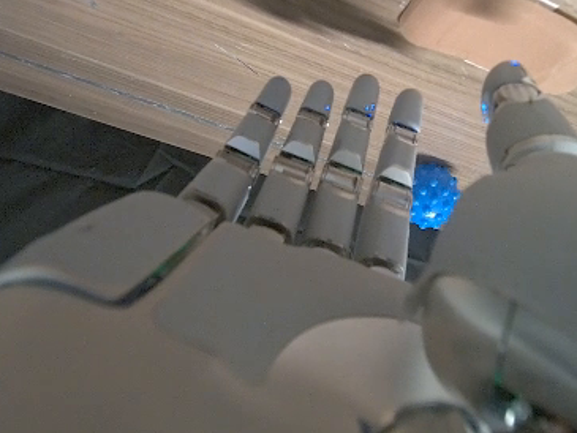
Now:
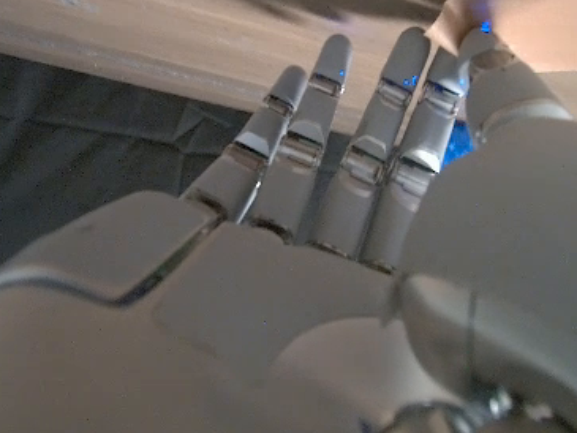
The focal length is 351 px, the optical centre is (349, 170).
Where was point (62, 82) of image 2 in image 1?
[25, 116]
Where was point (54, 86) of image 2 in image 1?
[15, 119]
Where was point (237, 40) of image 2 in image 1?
[235, 47]
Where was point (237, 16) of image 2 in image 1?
[244, 10]
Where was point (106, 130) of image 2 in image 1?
[64, 169]
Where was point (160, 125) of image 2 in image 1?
[125, 169]
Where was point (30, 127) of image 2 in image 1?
out of view
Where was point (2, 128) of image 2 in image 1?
out of view
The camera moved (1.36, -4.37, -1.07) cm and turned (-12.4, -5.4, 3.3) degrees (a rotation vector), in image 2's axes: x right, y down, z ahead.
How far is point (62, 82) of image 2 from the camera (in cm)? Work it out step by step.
In image 1: (25, 116)
Lens distortion: small, but non-square pixels can throw off triangulation
Depth by eye ≈ 68.2 cm
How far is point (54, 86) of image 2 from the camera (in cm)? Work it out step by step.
In image 1: (15, 119)
Lens distortion: small, but non-square pixels can throw off triangulation
Depth by eye ≈ 68.0 cm
